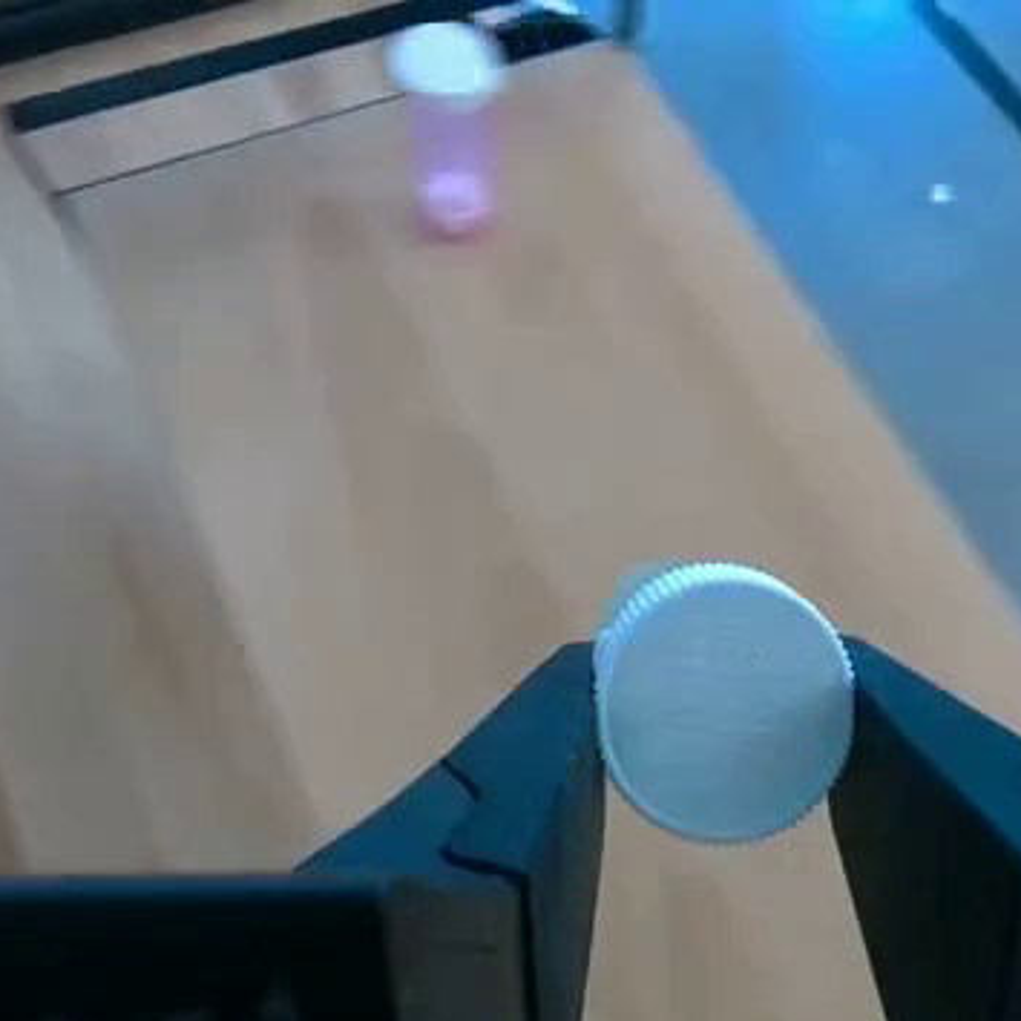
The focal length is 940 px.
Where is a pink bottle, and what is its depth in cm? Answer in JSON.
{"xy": [444, 56], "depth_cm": 24.5}
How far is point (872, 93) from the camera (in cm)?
177.9
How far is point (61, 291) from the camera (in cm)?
43.6
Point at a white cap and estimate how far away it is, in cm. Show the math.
Pixel: (723, 677)
Opposite edges: (724, 565), (724, 841)
Span in the image = 841 - 565 = 276 px
Real span ≈ 2.7 cm
Distance = focal length · real span / span in the image = 940 · 2.7 / 276 = 9.2 cm
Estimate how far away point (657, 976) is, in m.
0.220
